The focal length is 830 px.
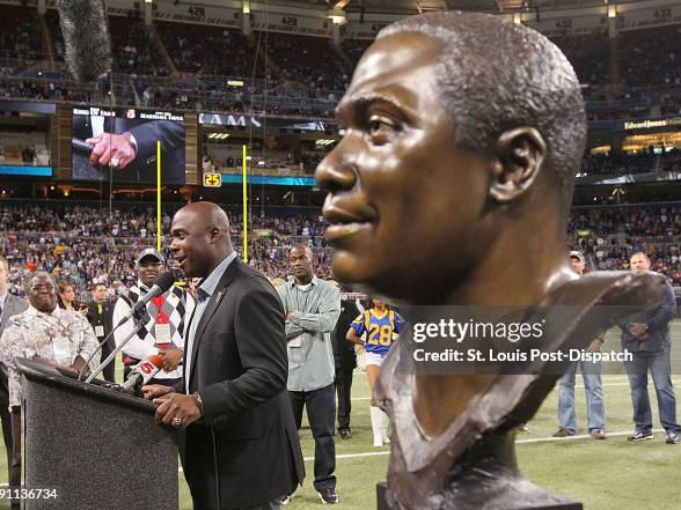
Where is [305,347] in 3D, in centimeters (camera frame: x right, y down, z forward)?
(-23, 60, 541)

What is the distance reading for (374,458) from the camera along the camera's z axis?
20.6ft

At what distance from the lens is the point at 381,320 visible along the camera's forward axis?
21.1 feet

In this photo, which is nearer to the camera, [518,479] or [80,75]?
[518,479]

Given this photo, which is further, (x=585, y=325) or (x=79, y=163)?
(x=79, y=163)

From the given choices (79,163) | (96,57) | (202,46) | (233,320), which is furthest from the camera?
(202,46)

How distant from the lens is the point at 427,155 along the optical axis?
0.97m

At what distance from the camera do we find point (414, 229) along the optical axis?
3.23 ft

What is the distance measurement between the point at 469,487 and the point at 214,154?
101ft

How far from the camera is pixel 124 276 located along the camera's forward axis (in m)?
24.3

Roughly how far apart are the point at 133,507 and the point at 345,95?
178 cm

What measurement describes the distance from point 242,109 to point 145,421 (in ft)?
91.3

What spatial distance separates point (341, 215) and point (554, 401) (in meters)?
8.21

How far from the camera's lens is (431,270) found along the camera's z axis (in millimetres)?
1020

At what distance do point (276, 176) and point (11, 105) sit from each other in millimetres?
9537

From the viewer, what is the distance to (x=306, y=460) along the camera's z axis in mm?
6159

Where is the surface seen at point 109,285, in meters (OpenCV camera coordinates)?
(-6.12, 0.80, 21.92)

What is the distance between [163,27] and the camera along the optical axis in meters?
32.9

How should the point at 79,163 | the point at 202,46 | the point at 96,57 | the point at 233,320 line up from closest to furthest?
the point at 233,320 < the point at 96,57 < the point at 79,163 < the point at 202,46

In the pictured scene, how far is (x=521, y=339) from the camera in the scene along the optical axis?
3.45 ft

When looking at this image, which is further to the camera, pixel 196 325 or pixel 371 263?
pixel 196 325

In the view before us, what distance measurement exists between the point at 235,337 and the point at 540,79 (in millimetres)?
1891

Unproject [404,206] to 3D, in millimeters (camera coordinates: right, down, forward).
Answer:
(76, -58, 983)
